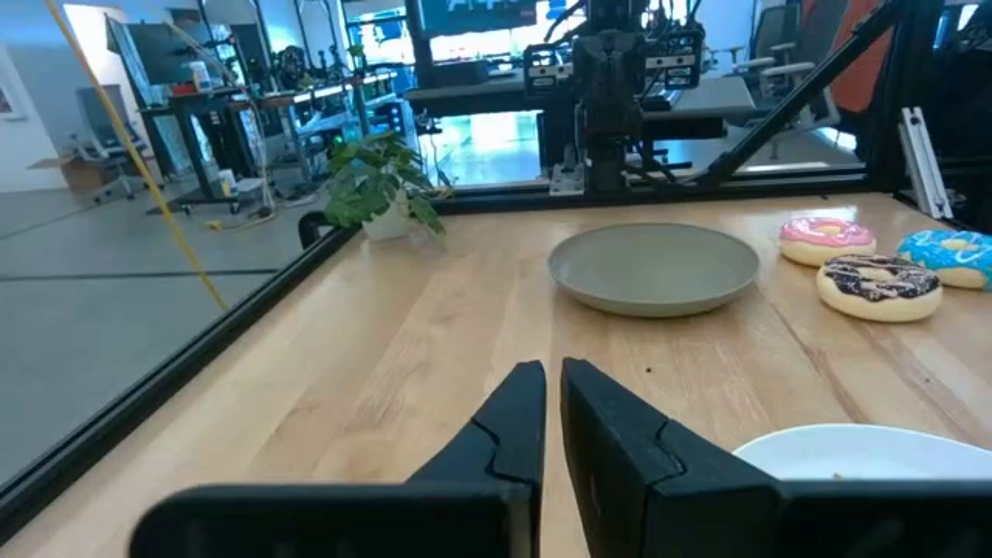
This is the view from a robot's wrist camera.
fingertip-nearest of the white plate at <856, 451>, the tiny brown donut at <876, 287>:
white plate
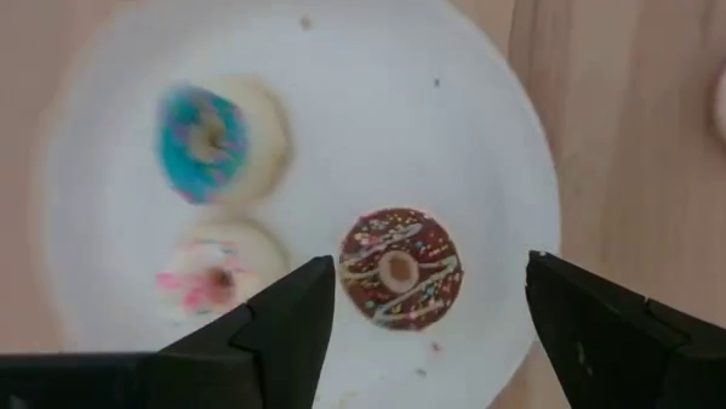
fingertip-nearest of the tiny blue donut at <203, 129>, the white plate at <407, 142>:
white plate
